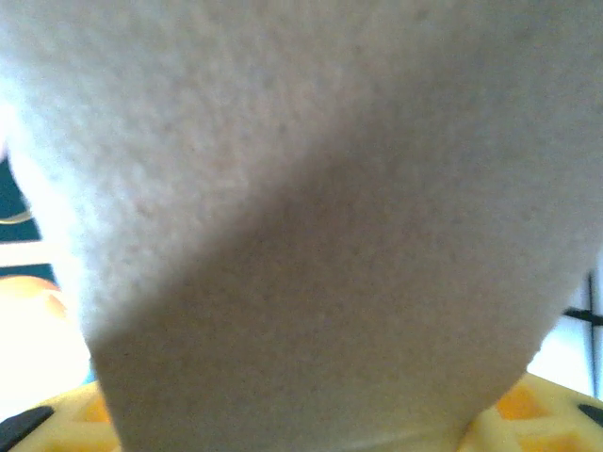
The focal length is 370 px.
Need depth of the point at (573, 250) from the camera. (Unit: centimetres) 5.4 cm
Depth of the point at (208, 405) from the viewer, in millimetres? 55 mm
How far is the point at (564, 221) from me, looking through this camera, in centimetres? 5.2 cm
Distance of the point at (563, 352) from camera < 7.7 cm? No
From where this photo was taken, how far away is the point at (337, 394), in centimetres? 5.9 cm
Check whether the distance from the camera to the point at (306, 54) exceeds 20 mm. Yes
